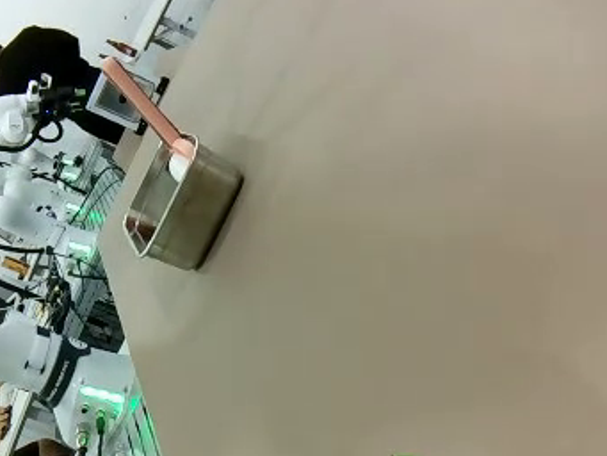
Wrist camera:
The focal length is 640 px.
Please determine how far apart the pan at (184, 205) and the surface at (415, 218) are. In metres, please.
0.281 m.
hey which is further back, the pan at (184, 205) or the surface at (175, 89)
The surface at (175, 89).
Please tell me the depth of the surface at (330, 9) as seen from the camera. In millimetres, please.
618 mm.
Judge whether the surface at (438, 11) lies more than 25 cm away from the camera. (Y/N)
Y.
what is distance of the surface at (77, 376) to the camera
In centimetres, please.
102.5 cm.
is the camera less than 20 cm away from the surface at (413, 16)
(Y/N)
N.
